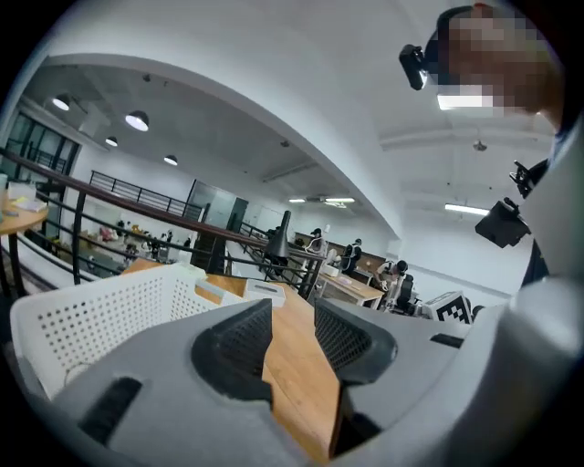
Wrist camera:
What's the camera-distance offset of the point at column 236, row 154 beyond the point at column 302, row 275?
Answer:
226 cm.
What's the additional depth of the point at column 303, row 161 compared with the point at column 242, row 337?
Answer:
395 cm.
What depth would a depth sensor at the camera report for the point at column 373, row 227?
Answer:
453 cm.
